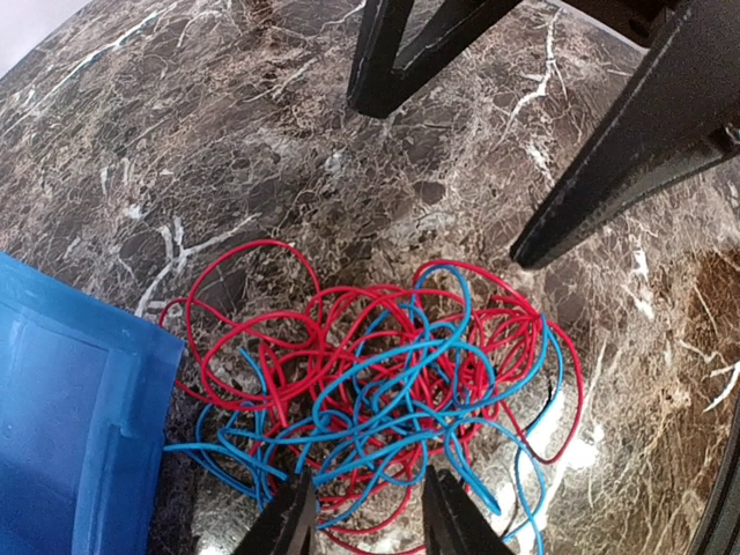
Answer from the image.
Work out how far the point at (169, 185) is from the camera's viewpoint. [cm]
It's roughly 20.8 centimeters from the lens.
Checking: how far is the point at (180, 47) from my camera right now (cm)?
The point at (180, 47) sits about 25.8 centimeters away.
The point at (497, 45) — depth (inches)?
Close to 10.2 inches.
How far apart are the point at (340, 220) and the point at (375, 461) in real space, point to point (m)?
It's about 0.117 meters.
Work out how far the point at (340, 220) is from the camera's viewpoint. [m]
Roughly 0.200 meters from the viewpoint.
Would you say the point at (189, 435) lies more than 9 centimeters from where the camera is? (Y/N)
Y
